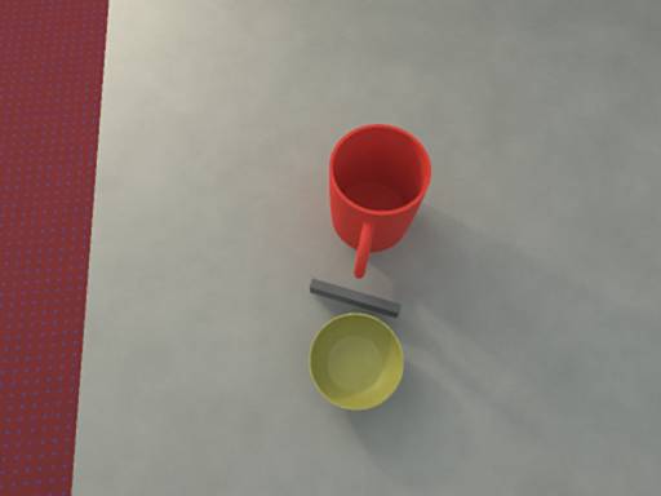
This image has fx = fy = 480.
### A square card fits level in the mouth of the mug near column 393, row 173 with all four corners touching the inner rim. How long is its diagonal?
7.9 centimetres

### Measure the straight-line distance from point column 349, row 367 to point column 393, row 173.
19.1 centimetres

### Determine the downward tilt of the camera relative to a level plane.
70°

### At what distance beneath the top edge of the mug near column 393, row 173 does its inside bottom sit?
9.6 centimetres

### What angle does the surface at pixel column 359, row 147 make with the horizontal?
89°

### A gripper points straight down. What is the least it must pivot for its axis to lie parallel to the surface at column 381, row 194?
90°

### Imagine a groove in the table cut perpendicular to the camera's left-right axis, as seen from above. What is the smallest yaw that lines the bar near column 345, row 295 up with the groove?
74°

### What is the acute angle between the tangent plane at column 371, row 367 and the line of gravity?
90°

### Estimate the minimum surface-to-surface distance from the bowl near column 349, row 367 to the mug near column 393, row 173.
3.0 centimetres

